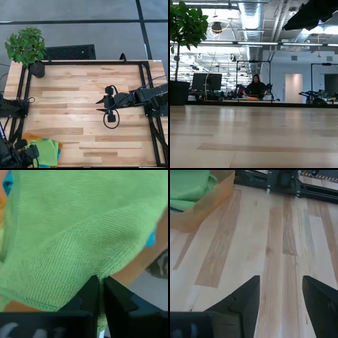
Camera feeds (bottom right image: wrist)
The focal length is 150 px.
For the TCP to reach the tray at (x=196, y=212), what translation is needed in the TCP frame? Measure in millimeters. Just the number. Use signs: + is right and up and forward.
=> (-178, 25, 273)
